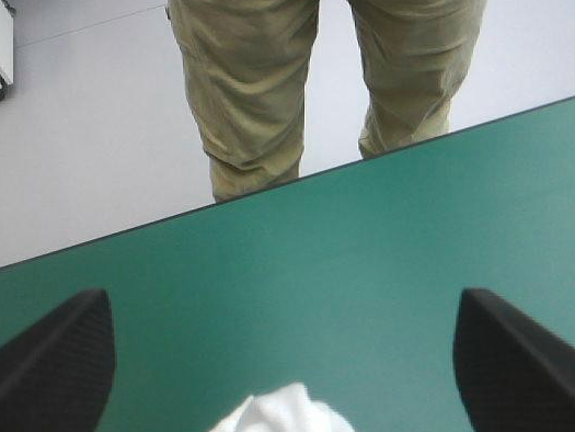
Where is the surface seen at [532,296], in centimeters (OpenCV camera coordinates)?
(11.3, 3.7, 25.6)

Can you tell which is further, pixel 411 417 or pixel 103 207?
pixel 103 207

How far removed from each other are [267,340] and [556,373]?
192mm

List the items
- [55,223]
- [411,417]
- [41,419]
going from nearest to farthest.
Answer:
[41,419], [411,417], [55,223]

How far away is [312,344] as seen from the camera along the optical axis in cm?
26.1

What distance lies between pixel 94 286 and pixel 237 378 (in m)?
0.101

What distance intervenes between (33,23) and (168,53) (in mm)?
676

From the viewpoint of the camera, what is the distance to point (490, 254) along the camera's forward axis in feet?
0.894

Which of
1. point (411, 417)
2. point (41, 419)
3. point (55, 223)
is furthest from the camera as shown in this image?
point (55, 223)

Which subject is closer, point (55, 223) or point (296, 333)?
point (296, 333)

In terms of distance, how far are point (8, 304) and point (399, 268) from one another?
0.214 meters

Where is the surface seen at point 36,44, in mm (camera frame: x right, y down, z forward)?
(-943, -646, 2012)

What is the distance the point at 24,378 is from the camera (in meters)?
0.084

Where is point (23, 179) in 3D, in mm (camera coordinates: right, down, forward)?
(-773, -109, 1588)

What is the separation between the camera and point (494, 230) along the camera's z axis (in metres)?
0.280

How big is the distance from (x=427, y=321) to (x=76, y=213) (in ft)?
4.512

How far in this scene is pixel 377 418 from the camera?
23.8 centimetres

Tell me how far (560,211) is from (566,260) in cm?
2.9

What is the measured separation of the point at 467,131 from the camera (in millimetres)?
322

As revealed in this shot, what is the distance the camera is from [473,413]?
0.369 ft

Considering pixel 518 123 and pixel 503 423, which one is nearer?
pixel 503 423

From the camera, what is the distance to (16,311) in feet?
0.987

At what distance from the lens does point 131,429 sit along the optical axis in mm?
253
